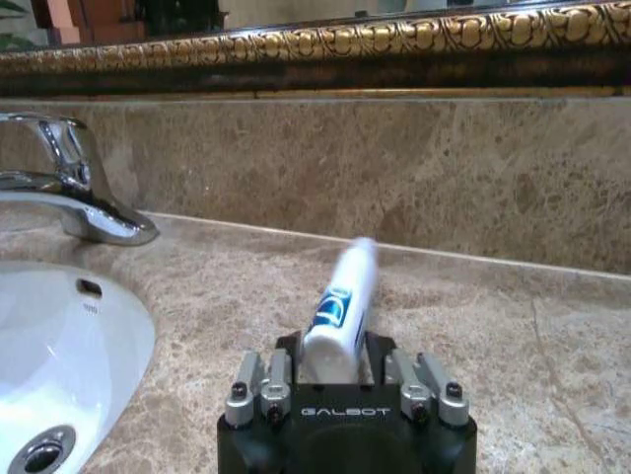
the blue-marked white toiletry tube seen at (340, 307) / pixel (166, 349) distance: 14.3cm
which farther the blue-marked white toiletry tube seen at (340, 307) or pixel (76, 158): Pixel (76, 158)
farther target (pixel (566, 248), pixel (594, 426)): Pixel (566, 248)
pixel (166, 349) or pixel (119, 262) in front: Pixel (166, 349)
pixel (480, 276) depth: 31.5cm
